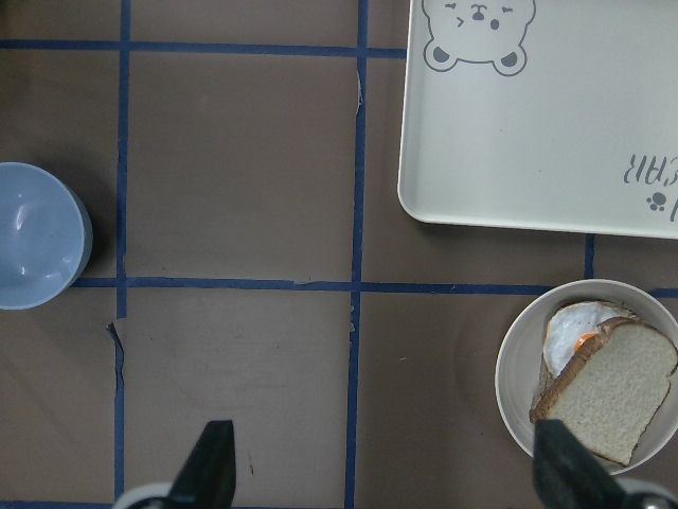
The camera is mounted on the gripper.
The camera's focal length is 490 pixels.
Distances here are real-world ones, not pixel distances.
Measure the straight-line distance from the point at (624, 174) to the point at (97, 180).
I get 0.539 m.
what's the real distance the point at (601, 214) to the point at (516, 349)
About 0.164 m, straight-line.
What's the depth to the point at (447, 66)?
Estimated at 0.497 m.
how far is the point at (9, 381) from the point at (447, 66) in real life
Somewhere around 0.555 m.
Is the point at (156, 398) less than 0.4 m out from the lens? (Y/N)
N
